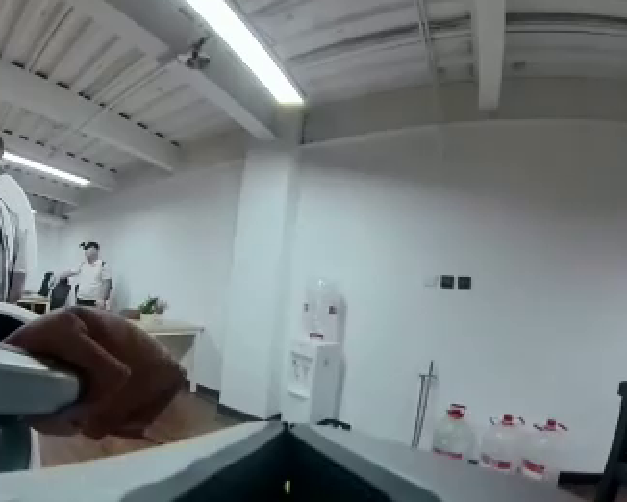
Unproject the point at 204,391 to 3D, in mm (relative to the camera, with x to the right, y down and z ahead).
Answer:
(-1093, 1414, 2599)

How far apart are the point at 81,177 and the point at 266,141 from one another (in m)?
2.527

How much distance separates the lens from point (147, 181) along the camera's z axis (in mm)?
3591

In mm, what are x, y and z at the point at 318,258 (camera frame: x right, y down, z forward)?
(39, 58, 2246)

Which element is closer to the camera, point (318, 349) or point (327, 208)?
point (318, 349)

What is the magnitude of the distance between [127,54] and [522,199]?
295.2 cm

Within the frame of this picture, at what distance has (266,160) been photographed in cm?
244.7

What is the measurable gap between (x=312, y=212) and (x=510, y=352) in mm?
1719

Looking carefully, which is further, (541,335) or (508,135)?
(508,135)

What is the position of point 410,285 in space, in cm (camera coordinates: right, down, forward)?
(66.4, 22.8, 193.7)

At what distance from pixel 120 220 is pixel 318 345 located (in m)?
3.650

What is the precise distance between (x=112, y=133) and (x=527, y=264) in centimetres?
375.1

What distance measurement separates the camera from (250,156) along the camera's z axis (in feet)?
8.298

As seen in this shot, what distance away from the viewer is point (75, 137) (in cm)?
294.2

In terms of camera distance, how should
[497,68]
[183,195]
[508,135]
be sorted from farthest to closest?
1. [183,195]
2. [508,135]
3. [497,68]

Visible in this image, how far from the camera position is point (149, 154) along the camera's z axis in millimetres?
2952

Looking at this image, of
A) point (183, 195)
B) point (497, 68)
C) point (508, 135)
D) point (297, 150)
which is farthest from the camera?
point (183, 195)

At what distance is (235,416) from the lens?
2126mm

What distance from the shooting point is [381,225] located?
6.858ft

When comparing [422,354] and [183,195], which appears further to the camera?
[183,195]

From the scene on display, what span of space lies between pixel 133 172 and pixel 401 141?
12.215 ft

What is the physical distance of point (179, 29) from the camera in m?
1.456

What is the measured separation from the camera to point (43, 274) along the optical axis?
4559 millimetres
